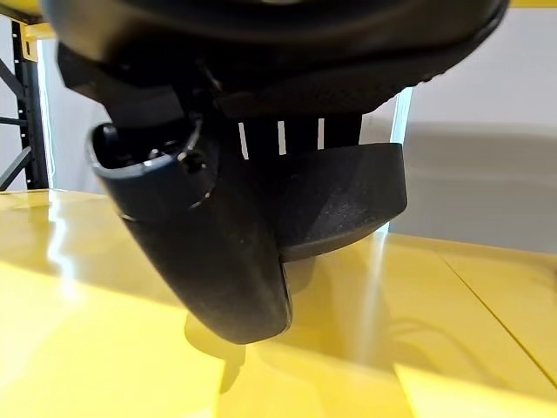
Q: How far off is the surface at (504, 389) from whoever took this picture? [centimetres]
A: 14.1 cm
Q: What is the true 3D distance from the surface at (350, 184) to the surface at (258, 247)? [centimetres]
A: 3.6 cm
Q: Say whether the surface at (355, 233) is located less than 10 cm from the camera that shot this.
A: yes
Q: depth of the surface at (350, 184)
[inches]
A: 3.2 in
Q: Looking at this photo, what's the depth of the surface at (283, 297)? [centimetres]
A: 7.9 cm
